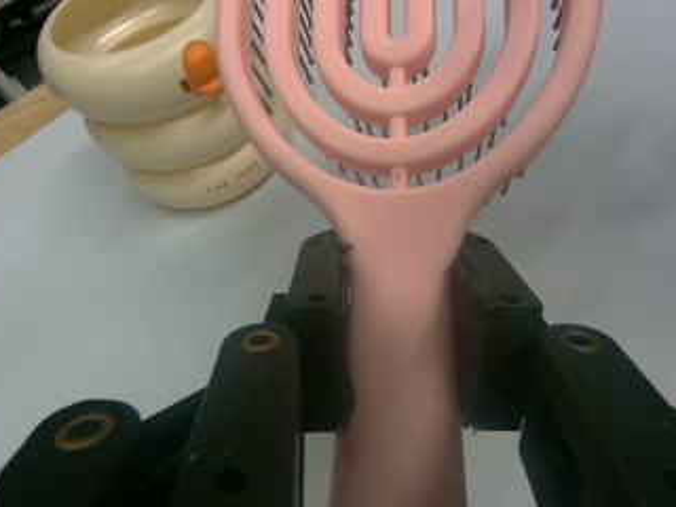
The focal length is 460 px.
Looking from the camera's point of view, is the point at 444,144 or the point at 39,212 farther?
the point at 39,212

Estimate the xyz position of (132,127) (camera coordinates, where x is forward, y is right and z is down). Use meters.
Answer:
(0.219, -0.097, -0.060)

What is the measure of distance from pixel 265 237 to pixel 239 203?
31mm

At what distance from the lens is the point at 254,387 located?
0.202 feet

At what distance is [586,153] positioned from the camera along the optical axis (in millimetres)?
244

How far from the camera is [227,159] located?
0.243 m

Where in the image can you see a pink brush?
[400, 127]

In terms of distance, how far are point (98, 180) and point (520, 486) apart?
293mm

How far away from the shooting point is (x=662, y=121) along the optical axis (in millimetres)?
247

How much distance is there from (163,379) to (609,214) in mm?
231

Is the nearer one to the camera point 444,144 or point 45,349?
point 444,144

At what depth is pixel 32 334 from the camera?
24.6 cm

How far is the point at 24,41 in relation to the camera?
1571 millimetres

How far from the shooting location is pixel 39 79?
4.946 feet

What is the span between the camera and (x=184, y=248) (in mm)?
258

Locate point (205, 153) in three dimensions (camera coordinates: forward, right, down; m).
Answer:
(0.232, -0.066, -0.050)

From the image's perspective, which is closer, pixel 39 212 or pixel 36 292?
pixel 36 292

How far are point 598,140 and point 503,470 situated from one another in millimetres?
182
